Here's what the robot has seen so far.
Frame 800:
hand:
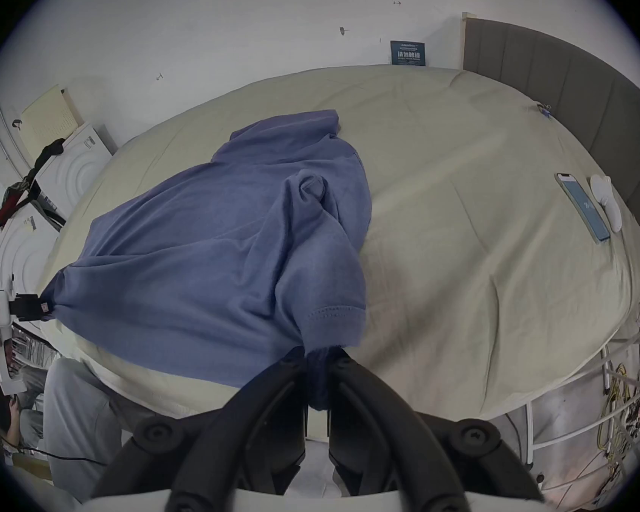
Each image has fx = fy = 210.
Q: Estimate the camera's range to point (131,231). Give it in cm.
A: 26.6 centimeters
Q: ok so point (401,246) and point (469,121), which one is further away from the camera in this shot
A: Point (469,121)
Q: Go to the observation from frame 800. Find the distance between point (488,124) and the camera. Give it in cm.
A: 27.3 centimeters
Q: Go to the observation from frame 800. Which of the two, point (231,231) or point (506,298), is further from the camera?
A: Point (231,231)
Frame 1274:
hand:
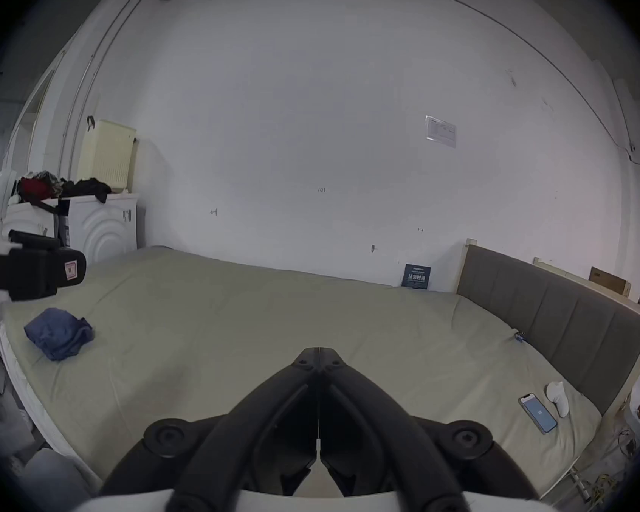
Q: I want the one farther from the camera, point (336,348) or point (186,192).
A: Point (186,192)
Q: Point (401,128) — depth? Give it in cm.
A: 104.8 centimeters
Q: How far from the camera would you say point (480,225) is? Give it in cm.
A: 114.1 centimeters
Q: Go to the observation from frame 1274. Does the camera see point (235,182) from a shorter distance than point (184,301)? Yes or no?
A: No
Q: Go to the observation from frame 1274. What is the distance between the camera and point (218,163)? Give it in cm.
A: 113.1 centimeters
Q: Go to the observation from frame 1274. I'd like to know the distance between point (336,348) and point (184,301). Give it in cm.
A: 51.9 centimeters
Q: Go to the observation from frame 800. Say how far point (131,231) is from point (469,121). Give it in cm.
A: 62.5 centimeters
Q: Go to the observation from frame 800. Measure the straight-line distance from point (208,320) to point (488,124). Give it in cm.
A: 53.1 centimeters
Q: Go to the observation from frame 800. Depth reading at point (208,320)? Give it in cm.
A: 17.3 centimeters
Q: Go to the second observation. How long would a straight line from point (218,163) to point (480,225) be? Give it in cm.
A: 169.8 centimeters
